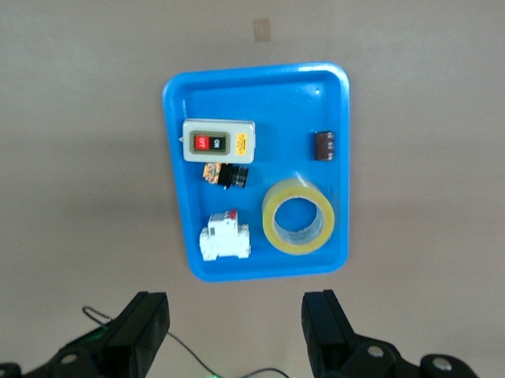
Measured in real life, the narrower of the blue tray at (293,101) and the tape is the tape.
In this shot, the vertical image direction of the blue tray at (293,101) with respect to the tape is up.
